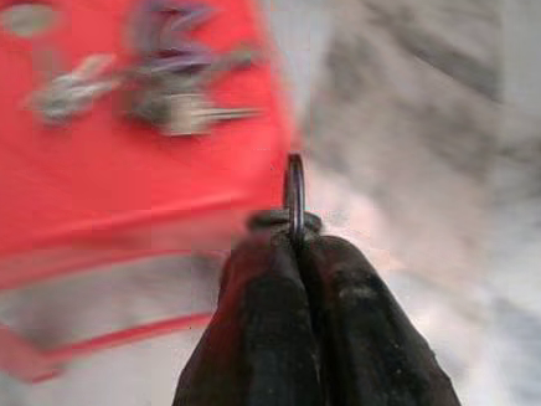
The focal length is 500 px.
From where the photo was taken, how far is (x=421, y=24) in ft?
2.853

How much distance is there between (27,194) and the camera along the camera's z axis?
0.813ft

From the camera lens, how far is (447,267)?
0.757 meters

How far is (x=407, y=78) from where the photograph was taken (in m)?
0.840

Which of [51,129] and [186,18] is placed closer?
[51,129]

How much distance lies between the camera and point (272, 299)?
6.3 centimetres

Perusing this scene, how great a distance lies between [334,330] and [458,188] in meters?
0.794

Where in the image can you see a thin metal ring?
(295, 195)

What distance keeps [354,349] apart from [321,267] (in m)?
0.018

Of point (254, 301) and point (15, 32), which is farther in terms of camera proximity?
point (15, 32)

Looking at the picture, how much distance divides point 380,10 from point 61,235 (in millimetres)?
771

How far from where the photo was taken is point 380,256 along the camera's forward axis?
746mm

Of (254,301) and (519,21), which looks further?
(519,21)

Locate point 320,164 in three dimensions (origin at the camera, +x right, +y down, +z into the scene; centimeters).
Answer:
(7.8, -5.9, 78.3)

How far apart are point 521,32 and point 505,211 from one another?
13.12 inches

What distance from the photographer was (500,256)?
0.775m

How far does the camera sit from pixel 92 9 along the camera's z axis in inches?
11.23

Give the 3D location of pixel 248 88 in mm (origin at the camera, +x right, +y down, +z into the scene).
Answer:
(-12, -64, 282)
